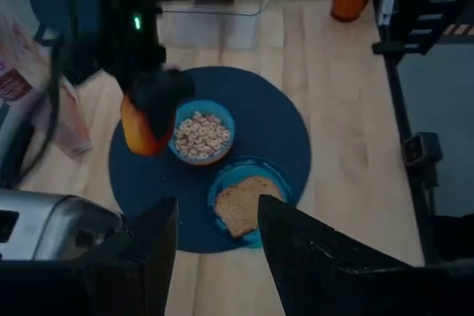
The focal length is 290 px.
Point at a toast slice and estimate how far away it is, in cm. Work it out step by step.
Pixel: (236, 201)
Edge pixels: (222, 221), (274, 184)
Apparent size = √((274 - 222)² + (221 - 184)²) = 64 px
True size ≈ 10.8 cm
Depth = focal length · true size / apparent size = 290 · 10.8 / 64 = 48.9 cm
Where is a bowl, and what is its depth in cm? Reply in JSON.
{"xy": [207, 106], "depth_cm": 52.2}
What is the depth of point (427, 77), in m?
1.487
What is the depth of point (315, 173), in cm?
49.6
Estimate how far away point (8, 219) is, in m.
0.355
